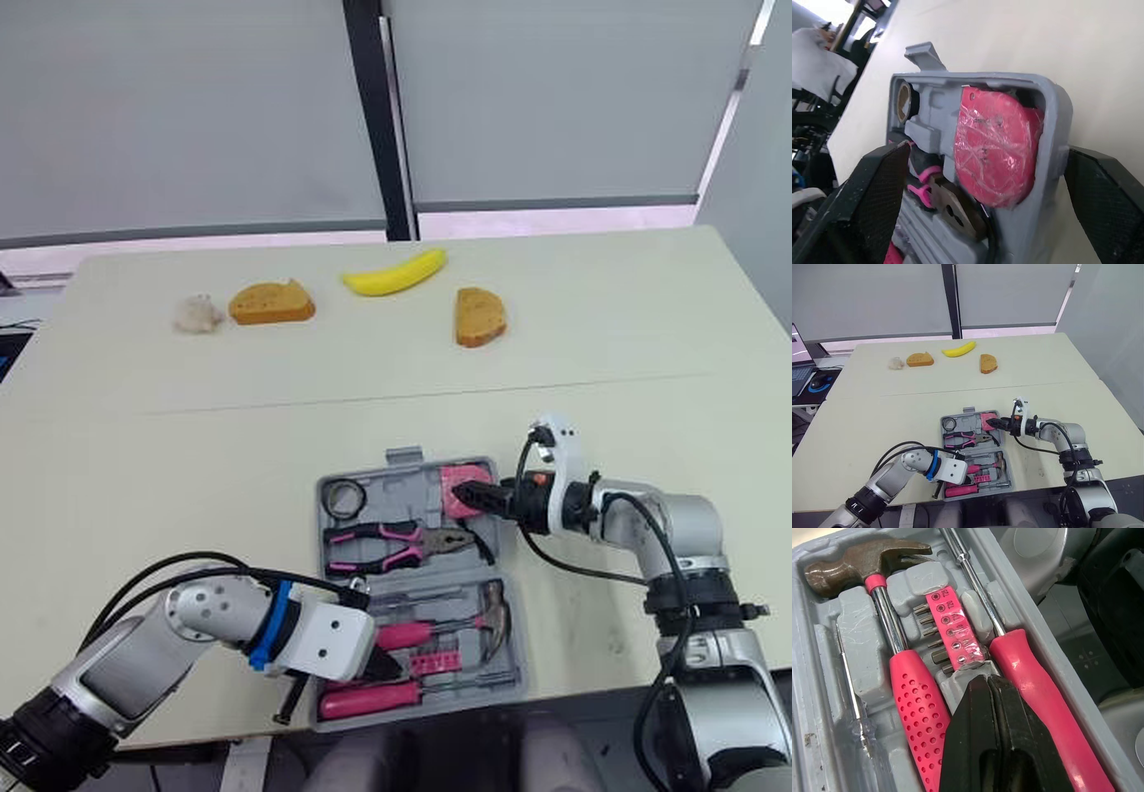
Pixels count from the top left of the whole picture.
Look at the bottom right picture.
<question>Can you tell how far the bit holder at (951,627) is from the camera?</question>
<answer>Roughly 11 cm from the viewpoint.</answer>
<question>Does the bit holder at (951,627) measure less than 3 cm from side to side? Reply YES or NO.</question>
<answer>YES</answer>
